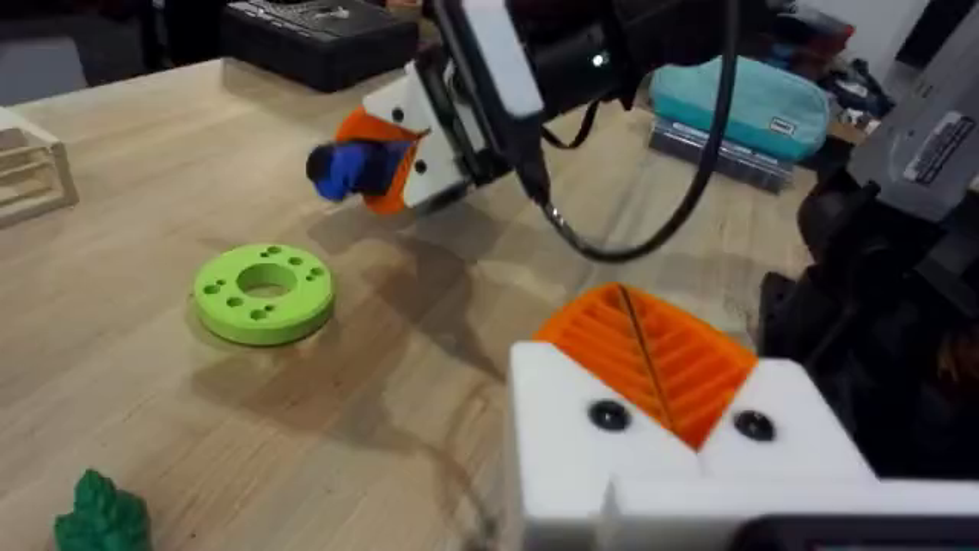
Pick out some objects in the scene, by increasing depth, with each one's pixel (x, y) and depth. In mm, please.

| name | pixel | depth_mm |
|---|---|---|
| dark green figurine | [103, 518] | 232 |
| green ring with holes | [225, 302] | 353 |
| wooden box | [35, 179] | 412 |
| black case | [320, 45] | 664 |

